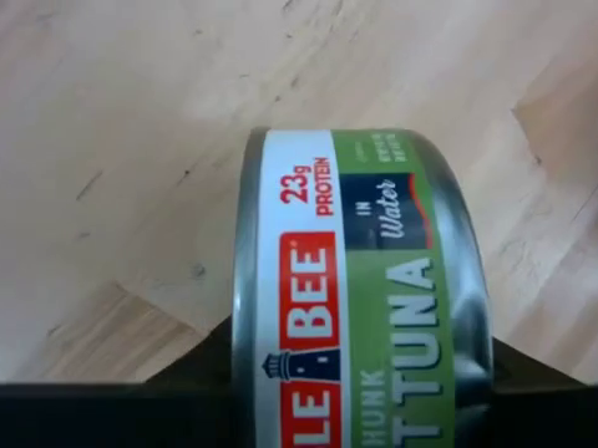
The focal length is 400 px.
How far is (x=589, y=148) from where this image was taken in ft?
0.639

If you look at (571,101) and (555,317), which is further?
(555,317)

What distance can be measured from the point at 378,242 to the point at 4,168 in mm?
92

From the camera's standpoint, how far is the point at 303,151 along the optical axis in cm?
7.3

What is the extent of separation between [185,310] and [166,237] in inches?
0.97

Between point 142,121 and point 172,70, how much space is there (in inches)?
0.62

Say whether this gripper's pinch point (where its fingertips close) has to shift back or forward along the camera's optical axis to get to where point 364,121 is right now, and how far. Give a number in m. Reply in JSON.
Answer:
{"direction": "forward", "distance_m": 0.028}

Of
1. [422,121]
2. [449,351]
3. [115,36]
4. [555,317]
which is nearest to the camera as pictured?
[449,351]

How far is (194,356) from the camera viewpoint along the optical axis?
65 millimetres

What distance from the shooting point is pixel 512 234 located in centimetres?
18.5

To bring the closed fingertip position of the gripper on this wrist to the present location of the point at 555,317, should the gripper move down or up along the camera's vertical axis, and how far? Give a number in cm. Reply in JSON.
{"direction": "down", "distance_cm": 3.1}

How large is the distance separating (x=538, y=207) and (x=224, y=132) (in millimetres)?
153

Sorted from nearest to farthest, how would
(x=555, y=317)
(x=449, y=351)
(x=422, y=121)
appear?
(x=449, y=351) → (x=422, y=121) → (x=555, y=317)

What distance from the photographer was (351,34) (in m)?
0.127

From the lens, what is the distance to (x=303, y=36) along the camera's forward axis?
12.1cm

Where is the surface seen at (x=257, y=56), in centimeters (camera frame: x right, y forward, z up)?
(-1.2, 11.6, 4.8)

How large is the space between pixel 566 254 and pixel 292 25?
18.3 centimetres

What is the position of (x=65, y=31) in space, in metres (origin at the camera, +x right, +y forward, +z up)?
(-0.056, 0.096, 0.046)

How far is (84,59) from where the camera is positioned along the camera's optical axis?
3.88 inches

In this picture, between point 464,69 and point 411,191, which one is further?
point 464,69

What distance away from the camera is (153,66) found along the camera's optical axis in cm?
10.5

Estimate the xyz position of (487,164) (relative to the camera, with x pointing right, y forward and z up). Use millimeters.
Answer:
(79, 168, 25)

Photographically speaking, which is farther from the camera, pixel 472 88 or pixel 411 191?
pixel 472 88

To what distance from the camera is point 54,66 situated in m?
0.096

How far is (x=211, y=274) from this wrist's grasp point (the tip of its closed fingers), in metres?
0.041

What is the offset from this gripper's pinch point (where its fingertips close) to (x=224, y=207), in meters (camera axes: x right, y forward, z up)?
(-0.033, 0.014, 0.025)
